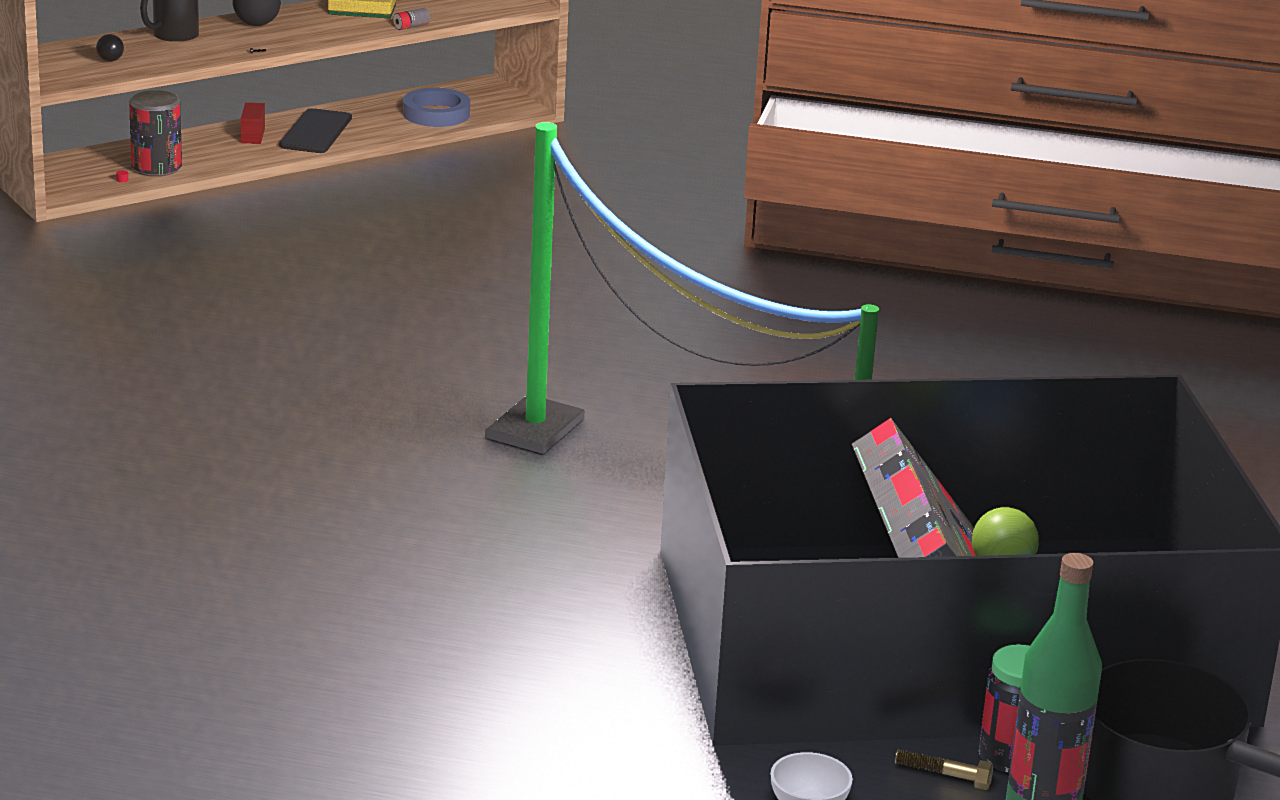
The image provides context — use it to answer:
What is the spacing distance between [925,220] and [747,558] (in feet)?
2.487

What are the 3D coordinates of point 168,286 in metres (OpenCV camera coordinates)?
(-0.646, -0.155, 3.846)

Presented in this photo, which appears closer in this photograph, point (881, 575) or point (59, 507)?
point (881, 575)

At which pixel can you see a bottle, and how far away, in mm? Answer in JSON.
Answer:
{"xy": [1058, 697], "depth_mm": 2742}

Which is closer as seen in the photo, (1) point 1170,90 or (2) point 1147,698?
(2) point 1147,698

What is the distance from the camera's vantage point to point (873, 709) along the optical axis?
293.8 centimetres

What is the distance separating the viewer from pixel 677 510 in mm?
3147

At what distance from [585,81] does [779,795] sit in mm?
2031

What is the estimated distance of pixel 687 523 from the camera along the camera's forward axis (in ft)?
10.095

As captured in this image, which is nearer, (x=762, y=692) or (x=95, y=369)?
(x=762, y=692)

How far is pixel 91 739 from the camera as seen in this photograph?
2887mm

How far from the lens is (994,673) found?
9.445 ft

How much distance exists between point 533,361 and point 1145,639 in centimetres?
90.1

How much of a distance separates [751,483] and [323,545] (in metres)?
0.501

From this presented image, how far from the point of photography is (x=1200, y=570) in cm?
291.1

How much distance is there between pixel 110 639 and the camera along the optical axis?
3056mm

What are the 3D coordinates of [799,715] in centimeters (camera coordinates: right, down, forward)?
(16.6, 32.9, 293.0)

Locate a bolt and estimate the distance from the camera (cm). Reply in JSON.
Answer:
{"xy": [949, 767], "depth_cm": 288.9}

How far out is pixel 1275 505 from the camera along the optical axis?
135.93 inches
